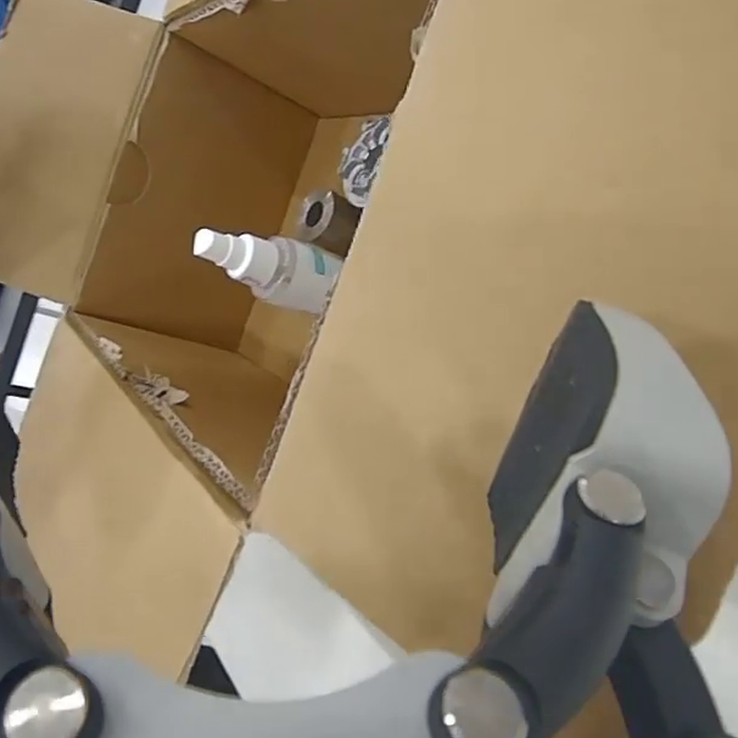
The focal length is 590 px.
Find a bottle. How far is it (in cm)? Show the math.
Position in the image: (266, 258)
Edge pixels: (255, 296), (273, 237)
Span in the image = √((273 − 255)² + (296 − 237)²) = 62 px
Real span ≈ 3.4 cm
Distance from the camera = focal length × real span / span in the image = 590 × 3.4 / 62 = 32.4 cm
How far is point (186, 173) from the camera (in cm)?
46.3
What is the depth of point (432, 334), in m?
0.163
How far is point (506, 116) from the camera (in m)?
0.160
